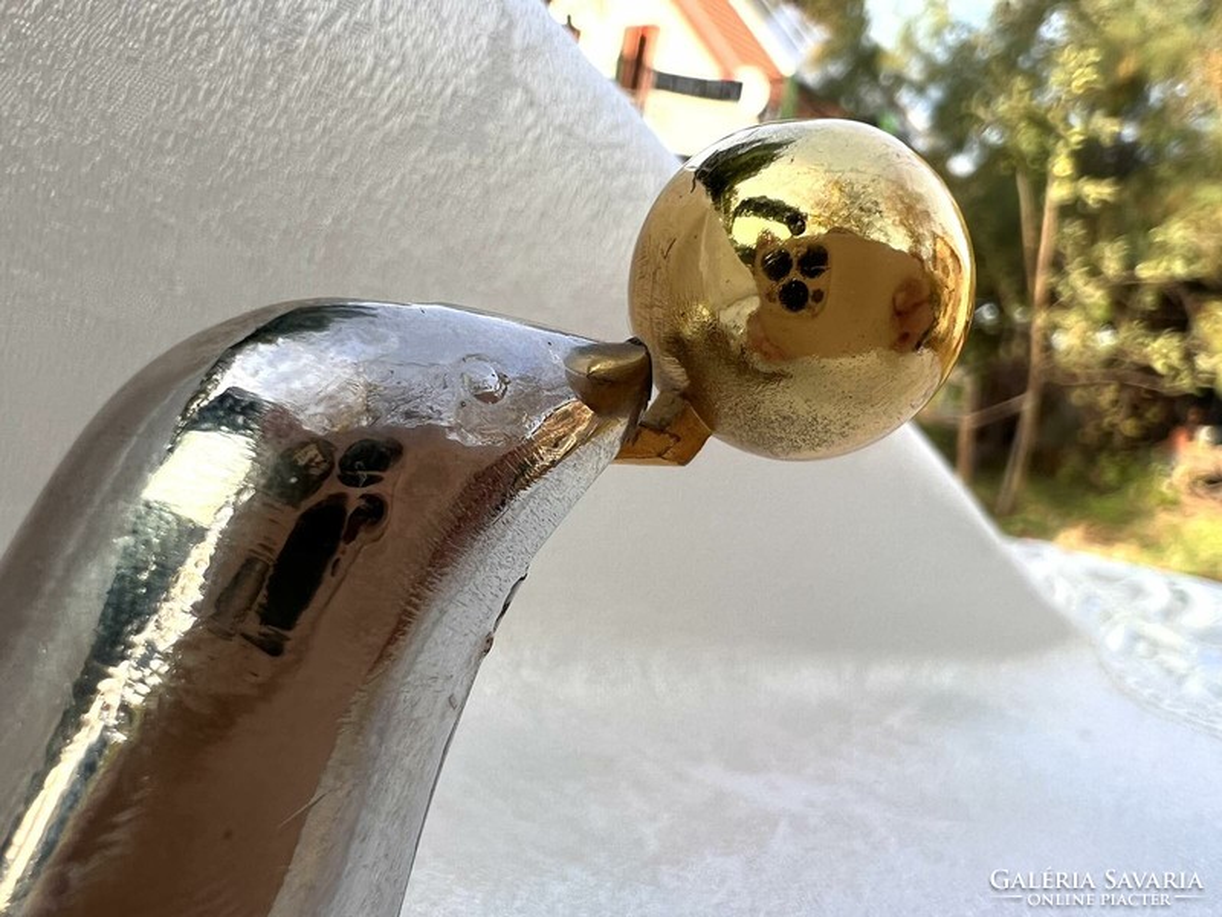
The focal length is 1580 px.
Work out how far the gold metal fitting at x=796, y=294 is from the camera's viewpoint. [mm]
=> 95
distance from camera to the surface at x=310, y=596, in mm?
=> 79
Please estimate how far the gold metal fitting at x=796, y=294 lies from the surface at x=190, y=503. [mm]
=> 38
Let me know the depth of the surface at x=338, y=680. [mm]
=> 81
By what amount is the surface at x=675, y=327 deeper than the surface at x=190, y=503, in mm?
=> 21
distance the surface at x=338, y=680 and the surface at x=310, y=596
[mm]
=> 5
